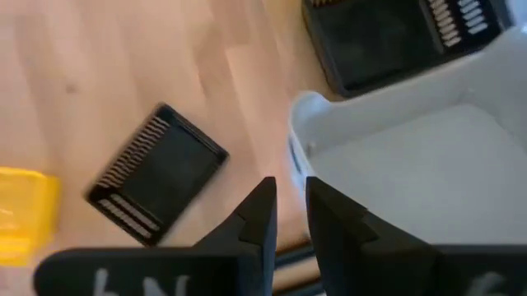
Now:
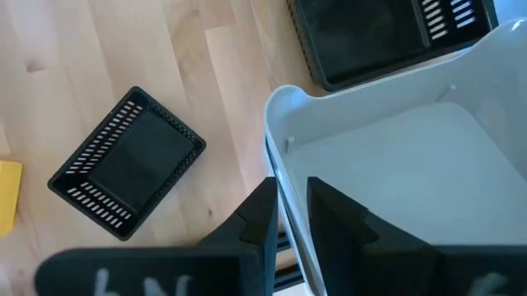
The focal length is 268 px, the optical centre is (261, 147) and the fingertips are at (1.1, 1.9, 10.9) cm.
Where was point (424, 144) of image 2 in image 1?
[444, 145]
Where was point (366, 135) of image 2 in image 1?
[385, 137]
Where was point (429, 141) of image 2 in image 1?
[449, 141]
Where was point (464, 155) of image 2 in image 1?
[486, 155]
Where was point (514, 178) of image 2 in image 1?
out of view
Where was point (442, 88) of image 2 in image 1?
[460, 91]
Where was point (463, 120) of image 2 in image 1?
[482, 120]
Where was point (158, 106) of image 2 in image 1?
[182, 120]
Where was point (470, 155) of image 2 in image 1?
[492, 155]
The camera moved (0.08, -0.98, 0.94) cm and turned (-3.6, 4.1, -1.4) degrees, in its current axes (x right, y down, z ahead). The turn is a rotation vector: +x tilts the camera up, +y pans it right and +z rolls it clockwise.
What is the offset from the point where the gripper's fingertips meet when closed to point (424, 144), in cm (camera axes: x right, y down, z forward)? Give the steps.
Same point in image 1: (444, 145)
Lens distortion: small
With the camera's turn undone = (444, 145) rotated by (3.6, -4.1, 1.4) degrees = (418, 133)
Shift in y = 133 - 144 = -11 px
Pixels from centre = 133 - 147 = -14 px
Depth = (focal length · move down - pixels from centre · move ahead) / shift = (268 · (-0.98) - (-14) · 0.94) / (-11) = (-262.64 - (-13.16)) / (-11) = -249.48 / (-11) = 22.7 cm
Right of the camera ≈ 14.0 cm
Down from the camera ≈ -0.3 cm
Offset = (right, down, depth) - fingertips = (14.0, -0.3, 22.7) - (1.1, 1.9, 10.9) = (12.9, -2.2, 11.8) cm
Between the fingers? no
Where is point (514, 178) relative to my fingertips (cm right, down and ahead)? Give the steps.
Same point in image 1: out of view, so can't triangulate
Depth by eye ≈ 22.2 cm
Right of the camera ≈ 21.3 cm
Down from the camera ≈ 2.6 cm
Offset = (right, down, depth) - fingertips = (21.3, 2.6, 22.2) - (1.1, 1.9, 10.9) = (20.2, 0.7, 11.3) cm
Between the fingers? no
